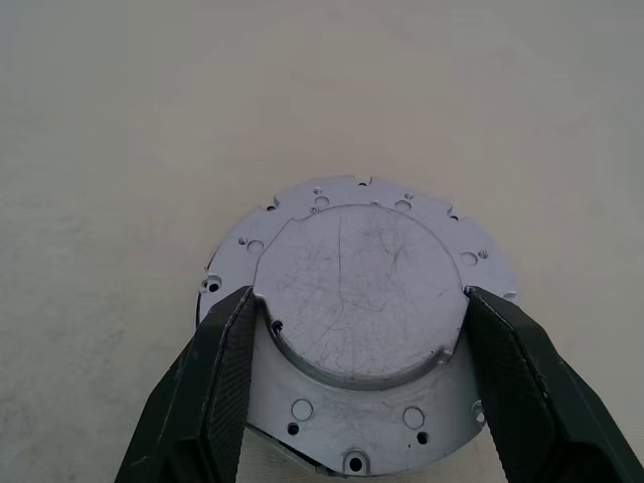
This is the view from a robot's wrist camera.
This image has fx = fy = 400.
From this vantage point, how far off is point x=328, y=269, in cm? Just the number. 10
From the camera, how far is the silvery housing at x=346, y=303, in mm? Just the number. 97
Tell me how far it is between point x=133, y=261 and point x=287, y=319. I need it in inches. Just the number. 3
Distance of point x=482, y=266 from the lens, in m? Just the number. 0.11
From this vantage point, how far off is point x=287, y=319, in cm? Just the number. 9
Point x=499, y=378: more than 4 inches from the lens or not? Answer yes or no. no
